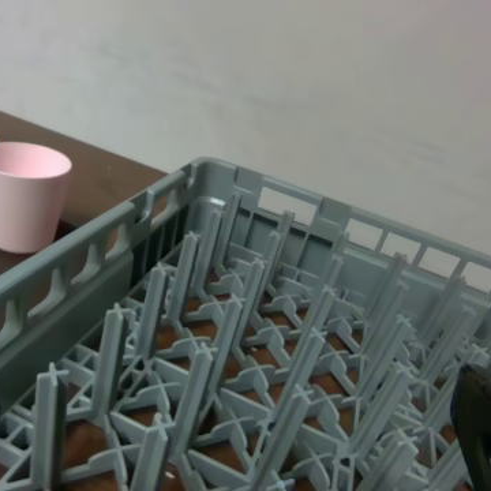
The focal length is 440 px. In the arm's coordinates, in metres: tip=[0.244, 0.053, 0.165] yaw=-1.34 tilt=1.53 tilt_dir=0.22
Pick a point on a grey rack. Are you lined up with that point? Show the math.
Grey rack: pixel (321, 300)
Where the gripper would land if lowered straight down: below the image
Gap right in the image ≈ 0.103 m
Gap up in the image ≈ 0.238 m
Image right, in the arm's axes = (cos(yaw), sin(yaw)) = (cos(-1.34), sin(-1.34)) = (0.229, -0.973)
Image up, in the arm's axes = (-sin(yaw), cos(yaw)) = (0.973, 0.229)
Move = gap right × image right + gap up × image up = 0.103 × (0.229, -0.973) + 0.238 × (0.973, 0.229) = (0.255, -0.046) m
Goal = tip + move = (0.244, 0.053) + (0.255, -0.046) = (0.499, 0.007) m
Distance to move = √(0.255² + (-0.046)²) = 0.259 m
Lined up (within 0.02 m)? 0.259 ≥ 0.02, so no
